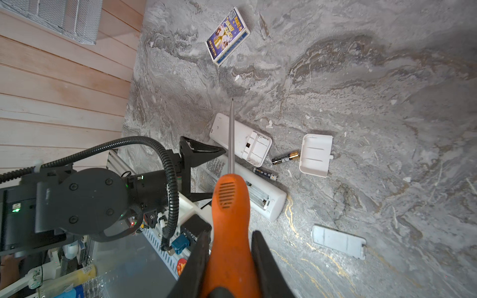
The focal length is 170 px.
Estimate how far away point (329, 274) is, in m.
0.228
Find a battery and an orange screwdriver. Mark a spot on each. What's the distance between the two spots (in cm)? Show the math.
Battery: at (294, 155), depth ≈ 25.6 cm
Orange screwdriver: at (231, 273), depth ≈ 6.6 cm
Gap across the image ≈ 10.7 cm
Depth gap = 25.6 - 6.6 = 19.0 cm
Straight-line distance = sqrt(gap across the image^2 + depth gap^2) = sqrt(10.7^2 + 19.0^2) = 21.8 cm
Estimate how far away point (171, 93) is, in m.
0.466
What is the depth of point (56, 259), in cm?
102.0
